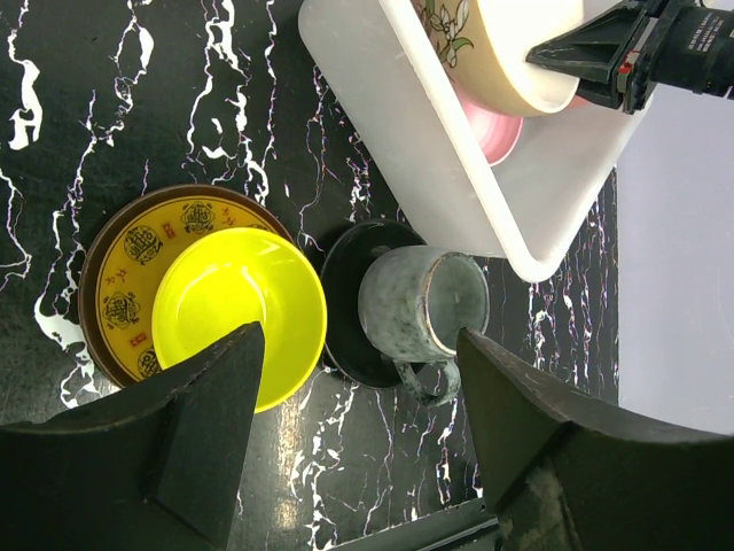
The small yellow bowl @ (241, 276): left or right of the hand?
left
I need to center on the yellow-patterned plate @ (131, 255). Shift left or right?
left
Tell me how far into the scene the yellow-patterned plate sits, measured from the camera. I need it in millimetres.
277 millimetres
